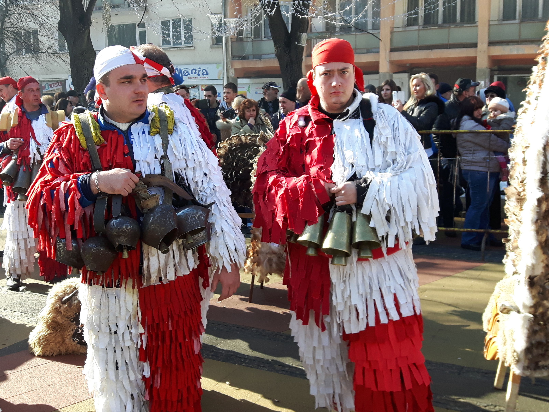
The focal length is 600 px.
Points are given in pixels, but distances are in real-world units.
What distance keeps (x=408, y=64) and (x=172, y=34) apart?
1061 centimetres

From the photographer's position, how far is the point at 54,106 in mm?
7746

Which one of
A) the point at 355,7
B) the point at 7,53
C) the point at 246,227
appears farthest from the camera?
the point at 7,53

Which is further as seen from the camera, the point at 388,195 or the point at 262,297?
the point at 262,297

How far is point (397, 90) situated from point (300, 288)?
6555 millimetres

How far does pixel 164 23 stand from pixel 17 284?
22.9 metres

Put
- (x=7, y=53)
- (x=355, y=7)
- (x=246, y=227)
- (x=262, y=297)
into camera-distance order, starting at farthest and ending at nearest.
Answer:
(x=7, y=53), (x=355, y=7), (x=246, y=227), (x=262, y=297)

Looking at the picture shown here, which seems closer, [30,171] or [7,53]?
[30,171]

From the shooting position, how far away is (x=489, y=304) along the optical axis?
3.55 m

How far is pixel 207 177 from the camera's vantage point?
2.95 m

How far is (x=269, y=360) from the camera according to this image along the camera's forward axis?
409cm

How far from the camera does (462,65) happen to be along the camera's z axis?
23.9 meters

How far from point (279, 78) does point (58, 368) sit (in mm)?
23818

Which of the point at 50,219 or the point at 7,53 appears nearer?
the point at 50,219

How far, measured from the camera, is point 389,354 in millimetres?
2734

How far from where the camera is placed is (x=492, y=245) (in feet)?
24.5

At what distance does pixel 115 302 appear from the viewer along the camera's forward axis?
2781 millimetres

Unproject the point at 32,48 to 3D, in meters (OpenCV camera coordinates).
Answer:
(-10.95, -7.11, 26.49)

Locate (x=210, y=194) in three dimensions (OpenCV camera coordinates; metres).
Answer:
(-0.31, -0.06, 2.91)

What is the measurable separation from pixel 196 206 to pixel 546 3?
23480mm

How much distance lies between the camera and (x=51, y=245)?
9.00 feet

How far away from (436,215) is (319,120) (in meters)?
0.73

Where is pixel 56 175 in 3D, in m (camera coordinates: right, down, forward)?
(-1.03, -0.14, 2.78)
